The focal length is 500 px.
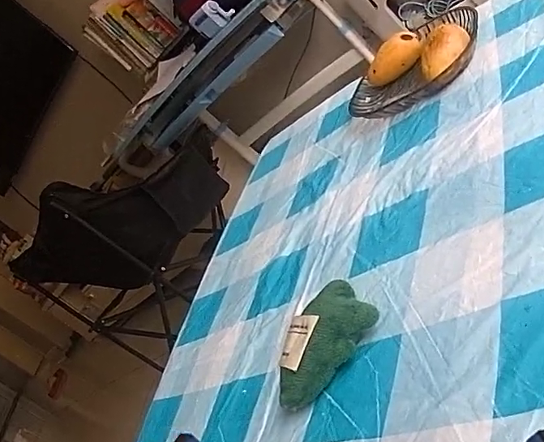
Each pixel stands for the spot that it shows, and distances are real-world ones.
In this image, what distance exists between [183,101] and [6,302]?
3.29 meters

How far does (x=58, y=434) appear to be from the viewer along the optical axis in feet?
8.33

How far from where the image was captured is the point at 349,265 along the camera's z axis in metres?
0.31

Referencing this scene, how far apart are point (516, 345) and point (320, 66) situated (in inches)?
60.57

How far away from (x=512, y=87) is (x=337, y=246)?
16.3cm

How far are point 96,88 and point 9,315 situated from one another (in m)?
2.73

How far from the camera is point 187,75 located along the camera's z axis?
47.55 inches

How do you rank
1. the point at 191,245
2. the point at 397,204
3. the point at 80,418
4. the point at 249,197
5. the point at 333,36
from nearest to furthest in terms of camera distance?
the point at 397,204 < the point at 249,197 < the point at 333,36 < the point at 191,245 < the point at 80,418

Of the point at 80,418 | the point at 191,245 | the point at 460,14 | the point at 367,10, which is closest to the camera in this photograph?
the point at 460,14

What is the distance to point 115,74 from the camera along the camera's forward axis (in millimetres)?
1909

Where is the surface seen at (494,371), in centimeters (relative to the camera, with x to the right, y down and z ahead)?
(8.4, 5.6, 17.0)

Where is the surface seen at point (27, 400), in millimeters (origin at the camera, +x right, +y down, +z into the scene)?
(-2243, 1450, 3867)

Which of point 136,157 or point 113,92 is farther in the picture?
point 113,92

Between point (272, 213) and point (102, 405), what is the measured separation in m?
1.98

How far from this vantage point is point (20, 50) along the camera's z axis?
6.056 feet

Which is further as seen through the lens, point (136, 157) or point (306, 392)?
point (136, 157)

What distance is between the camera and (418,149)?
34.1 cm

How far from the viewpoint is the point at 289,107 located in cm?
155.2

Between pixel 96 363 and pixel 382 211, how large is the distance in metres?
2.62

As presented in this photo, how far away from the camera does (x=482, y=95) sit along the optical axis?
0.33 meters

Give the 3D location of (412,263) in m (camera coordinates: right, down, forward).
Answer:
(0.075, 0.022, 0.260)

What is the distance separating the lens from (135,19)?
1.55m

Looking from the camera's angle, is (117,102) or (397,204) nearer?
(397,204)
